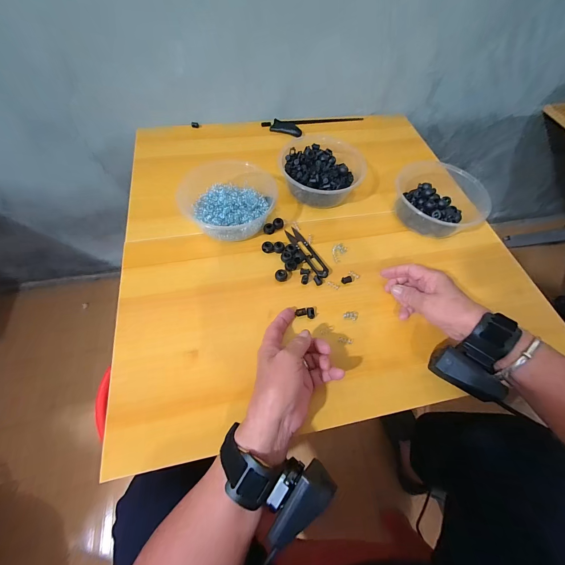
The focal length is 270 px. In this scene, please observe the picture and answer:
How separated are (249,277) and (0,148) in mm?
584

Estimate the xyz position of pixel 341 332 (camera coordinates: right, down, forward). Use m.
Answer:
(0.075, 0.064, 0.349)

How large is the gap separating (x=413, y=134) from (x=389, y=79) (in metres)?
0.119

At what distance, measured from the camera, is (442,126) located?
2.141ft

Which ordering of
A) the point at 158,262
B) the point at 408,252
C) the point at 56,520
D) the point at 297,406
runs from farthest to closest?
the point at 56,520, the point at 408,252, the point at 158,262, the point at 297,406

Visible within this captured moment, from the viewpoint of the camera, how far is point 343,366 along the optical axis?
0.329 metres

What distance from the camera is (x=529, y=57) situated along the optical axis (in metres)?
0.558

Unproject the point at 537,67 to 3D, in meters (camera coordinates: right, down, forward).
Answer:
(0.552, -0.466, 0.580)

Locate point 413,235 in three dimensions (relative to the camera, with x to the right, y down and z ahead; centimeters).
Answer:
(21.0, -7.5, 43.5)

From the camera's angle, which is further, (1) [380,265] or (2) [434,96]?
(2) [434,96]

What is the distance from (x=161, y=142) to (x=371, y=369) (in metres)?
0.537

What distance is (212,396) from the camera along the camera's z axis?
302 mm

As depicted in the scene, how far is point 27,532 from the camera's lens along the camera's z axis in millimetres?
559

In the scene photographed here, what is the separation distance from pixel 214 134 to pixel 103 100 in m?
0.197

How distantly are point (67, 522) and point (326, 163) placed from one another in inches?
36.05

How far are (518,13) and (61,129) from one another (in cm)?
87.2

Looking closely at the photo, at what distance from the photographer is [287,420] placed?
249mm

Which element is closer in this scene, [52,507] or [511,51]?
[511,51]

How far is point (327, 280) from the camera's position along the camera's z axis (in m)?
0.388

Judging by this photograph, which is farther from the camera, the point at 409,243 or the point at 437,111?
the point at 437,111

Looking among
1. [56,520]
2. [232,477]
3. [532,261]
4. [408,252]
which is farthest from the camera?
[532,261]

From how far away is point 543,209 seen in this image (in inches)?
39.38

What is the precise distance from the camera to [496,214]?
1.020 meters
